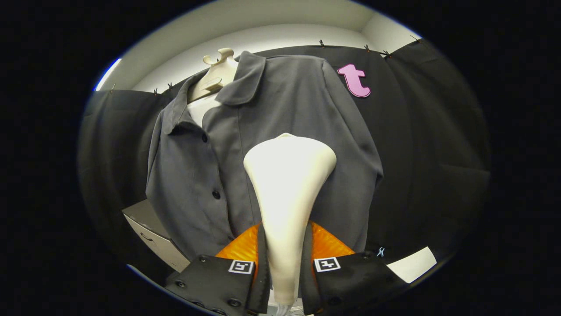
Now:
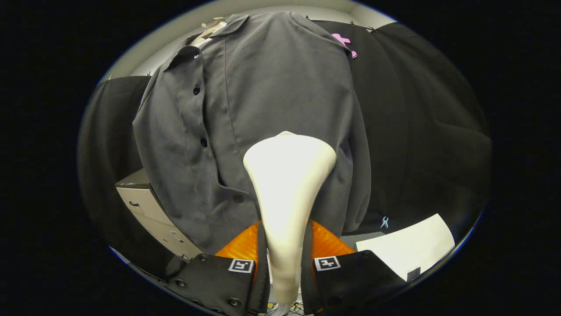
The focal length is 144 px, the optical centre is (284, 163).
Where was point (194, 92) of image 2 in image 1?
[216, 194]
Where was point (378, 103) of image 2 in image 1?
[387, 147]
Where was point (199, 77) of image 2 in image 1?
[217, 175]
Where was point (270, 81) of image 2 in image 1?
hidden
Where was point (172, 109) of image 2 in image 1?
[191, 197]
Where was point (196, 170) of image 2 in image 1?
hidden
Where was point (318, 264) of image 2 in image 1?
on the gripper
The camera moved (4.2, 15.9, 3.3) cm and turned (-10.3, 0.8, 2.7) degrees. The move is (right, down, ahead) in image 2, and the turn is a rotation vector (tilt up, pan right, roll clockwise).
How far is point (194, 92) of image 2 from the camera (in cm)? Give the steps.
Same point in image 1: (216, 194)
Lens distortion: too large to triangulate
Depth by eye ~ 17.5 cm
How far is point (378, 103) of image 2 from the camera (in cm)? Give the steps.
Same point in image 1: (387, 147)
Lens distortion: too large to triangulate
Depth by eye ~ 68.7 cm
